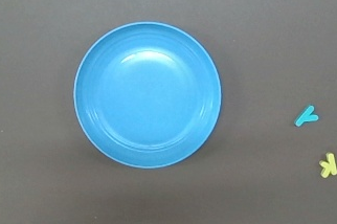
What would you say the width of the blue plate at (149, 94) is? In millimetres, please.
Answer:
Something like 198 mm.
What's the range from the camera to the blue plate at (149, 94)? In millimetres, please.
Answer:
The camera is 563 mm from the blue plate at (149, 94).
